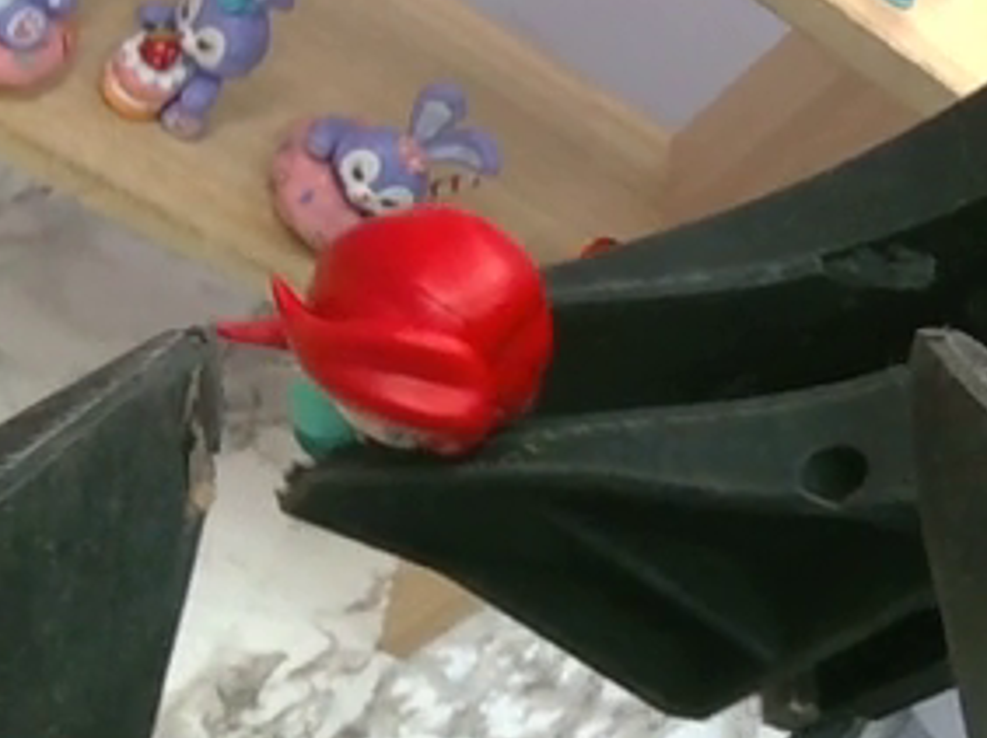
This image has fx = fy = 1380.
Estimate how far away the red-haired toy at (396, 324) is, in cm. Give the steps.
Actual size ≈ 3.4 cm
Edges: (336, 240), (481, 442)
Apparent size = sqrt((481 - 336)^2 + (442 - 240)^2) = 249 px
Depth = focal length * actual size / apparent size = 1380 * 3.4 / 249 = 18.8 cm
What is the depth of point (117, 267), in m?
0.704
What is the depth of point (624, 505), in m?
0.197
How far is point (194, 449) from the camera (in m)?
0.142
